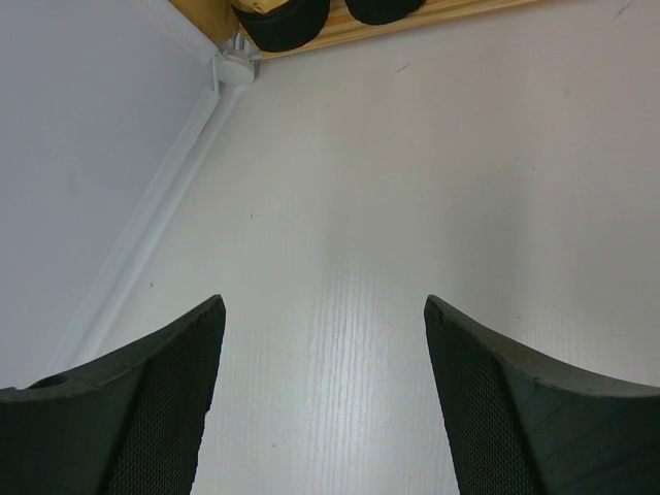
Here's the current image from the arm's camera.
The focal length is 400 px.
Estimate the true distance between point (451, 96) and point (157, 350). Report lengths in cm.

26 centimetres.

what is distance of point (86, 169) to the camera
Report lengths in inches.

11 inches.

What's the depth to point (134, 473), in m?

0.08 metres.

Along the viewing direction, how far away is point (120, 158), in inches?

12 inches.

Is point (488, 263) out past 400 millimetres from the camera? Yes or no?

No.

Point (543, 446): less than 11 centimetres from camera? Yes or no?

Yes.

